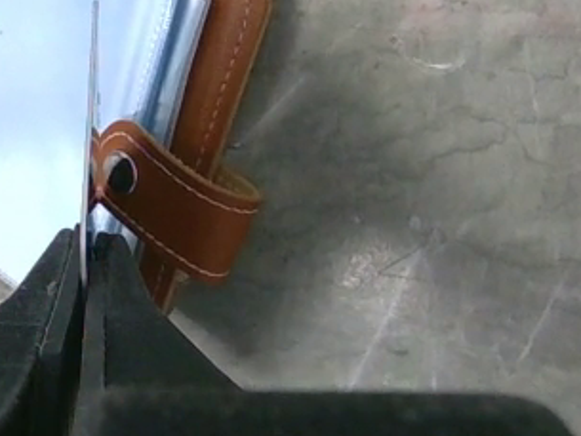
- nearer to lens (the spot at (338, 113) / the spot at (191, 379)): the spot at (191, 379)
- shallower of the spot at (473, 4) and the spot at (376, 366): the spot at (473, 4)
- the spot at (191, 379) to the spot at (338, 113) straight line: 9.5 cm
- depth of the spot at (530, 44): 14.9 cm
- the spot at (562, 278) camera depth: 15.6 cm
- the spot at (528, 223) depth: 15.6 cm
